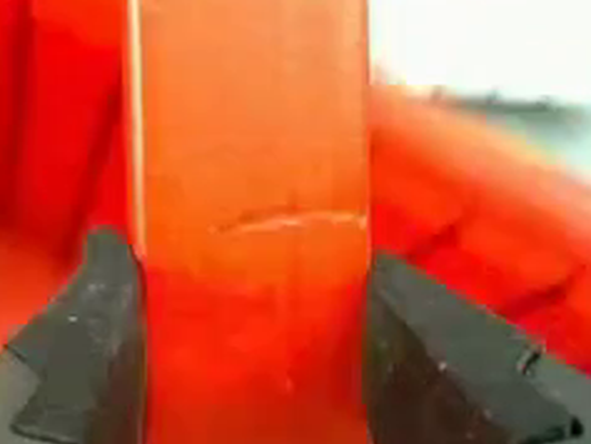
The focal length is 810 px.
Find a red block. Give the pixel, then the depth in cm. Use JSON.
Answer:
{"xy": [243, 188], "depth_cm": 10.1}

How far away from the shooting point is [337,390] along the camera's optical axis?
10.8 centimetres

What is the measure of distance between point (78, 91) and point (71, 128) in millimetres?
25

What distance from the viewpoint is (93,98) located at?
24.1 centimetres

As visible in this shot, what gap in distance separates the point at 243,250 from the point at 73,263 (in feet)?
0.933

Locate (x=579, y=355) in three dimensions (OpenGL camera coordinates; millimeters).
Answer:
(86, -40, -269)

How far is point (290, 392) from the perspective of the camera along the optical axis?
0.106 metres

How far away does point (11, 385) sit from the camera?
2.62 inches

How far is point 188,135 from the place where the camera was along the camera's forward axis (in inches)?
3.87

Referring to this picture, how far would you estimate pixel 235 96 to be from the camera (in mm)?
99

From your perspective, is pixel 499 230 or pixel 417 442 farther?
pixel 499 230

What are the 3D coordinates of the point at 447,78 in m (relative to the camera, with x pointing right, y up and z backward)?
(0.086, 0.083, -0.477)

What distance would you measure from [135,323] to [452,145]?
0.150 metres

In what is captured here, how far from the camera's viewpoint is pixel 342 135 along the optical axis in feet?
0.335

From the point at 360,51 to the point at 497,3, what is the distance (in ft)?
1.388

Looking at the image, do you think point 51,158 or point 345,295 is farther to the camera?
point 51,158

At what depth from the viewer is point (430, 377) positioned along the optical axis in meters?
0.082

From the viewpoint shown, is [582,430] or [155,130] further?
[155,130]
